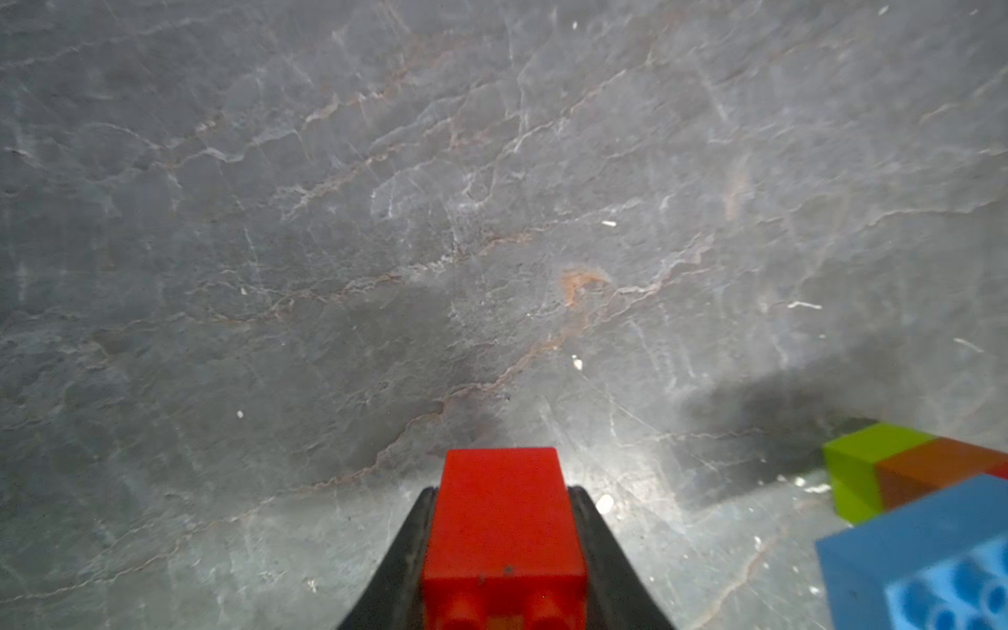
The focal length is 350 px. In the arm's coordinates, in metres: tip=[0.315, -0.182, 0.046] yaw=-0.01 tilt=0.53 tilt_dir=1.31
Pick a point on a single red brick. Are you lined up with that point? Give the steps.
Single red brick: pixel (501, 546)
Where the gripper would land: (501, 517)
Error right in the picture ≈ -0.003 m
Error up in the picture ≈ 0.006 m (measured in the arm's xy plane; from this camera angle, the point appears below the landing spot)
Picture right, in the arm's axes = (cos(yaw), sin(yaw)) = (cos(-0.01), sin(-0.01)) = (1.000, -0.010)
Picture up, in the arm's axes = (-sin(yaw), cos(yaw)) = (0.010, 1.000)
Move = error right × picture right + error up × picture up = -0.003 × (1.000, -0.010) + 0.006 × (0.010, 1.000) = (-0.003, 0.006) m
New position = tip + move = (0.315, -0.182) + (-0.003, 0.006) = (0.312, -0.176) m
Length of the move = √((-0.003)² + 0.006²) = 0.007 m
Lined up (within 0.02 m)? 0.007 < 0.02, so yes
